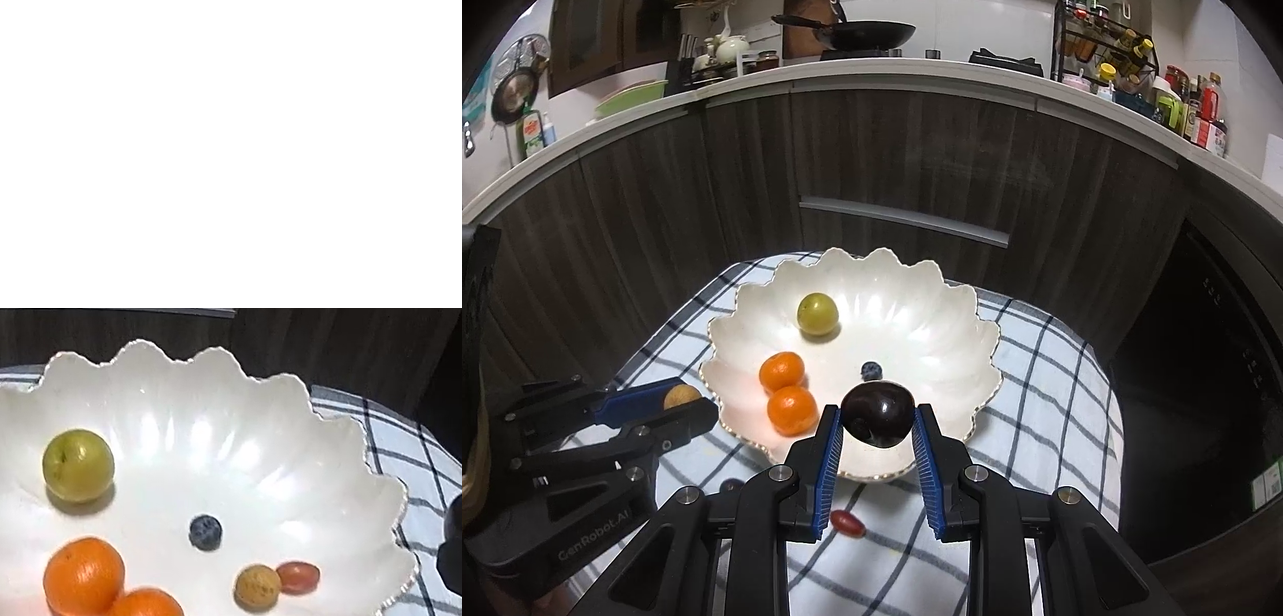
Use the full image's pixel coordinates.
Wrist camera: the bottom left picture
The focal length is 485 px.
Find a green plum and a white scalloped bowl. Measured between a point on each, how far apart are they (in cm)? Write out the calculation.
Green plum: pixel (79, 464), depth ≈ 29.5 cm
White scalloped bowl: pixel (349, 480), depth ≈ 31.7 cm
Gap in the image plane ≈ 17.8 cm
Depth gap = 31.7 - 29.5 = 2.2 cm
Distance = √(gap in the image plane² + depth gap²) = √(17.8² + 2.2²) = 17.9 cm
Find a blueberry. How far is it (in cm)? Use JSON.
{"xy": [205, 532], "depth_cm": 30.5}
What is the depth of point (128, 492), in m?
0.34
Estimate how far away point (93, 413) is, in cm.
35.3
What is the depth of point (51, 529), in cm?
30.7
